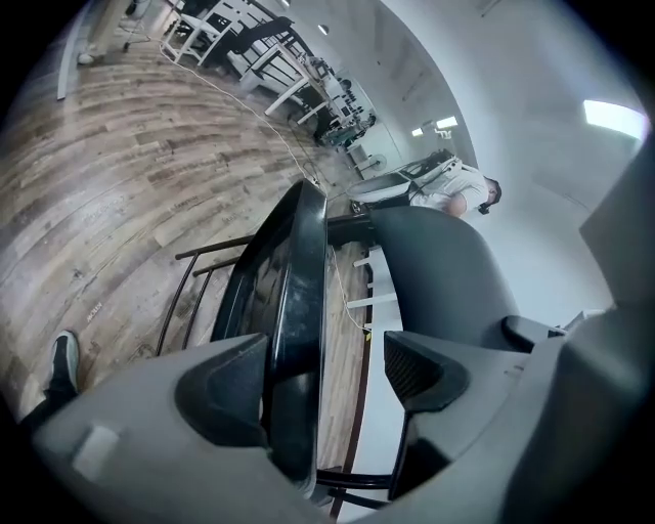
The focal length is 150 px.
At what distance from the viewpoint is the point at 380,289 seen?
2403 mm

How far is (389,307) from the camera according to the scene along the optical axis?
2.004 m

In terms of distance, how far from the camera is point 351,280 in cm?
210.7

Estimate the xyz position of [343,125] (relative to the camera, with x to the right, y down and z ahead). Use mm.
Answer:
(521, -4228, 3868)

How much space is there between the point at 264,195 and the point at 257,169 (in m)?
0.282

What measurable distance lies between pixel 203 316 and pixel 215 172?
0.895 meters

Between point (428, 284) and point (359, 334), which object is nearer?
point (428, 284)

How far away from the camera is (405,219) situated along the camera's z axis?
280 mm

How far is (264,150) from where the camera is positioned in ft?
4.334

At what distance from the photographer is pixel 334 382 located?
1161 millimetres

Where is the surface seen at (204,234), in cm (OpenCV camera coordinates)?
(-64.6, -13.8, 68.4)

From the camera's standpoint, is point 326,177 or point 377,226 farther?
point 326,177

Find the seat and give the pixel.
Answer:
[292,266]

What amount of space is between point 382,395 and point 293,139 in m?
3.491

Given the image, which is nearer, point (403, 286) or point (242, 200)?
point (403, 286)

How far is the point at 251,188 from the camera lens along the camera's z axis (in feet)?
3.473

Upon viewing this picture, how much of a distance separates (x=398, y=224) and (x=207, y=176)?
1.106 m

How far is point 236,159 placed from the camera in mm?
991
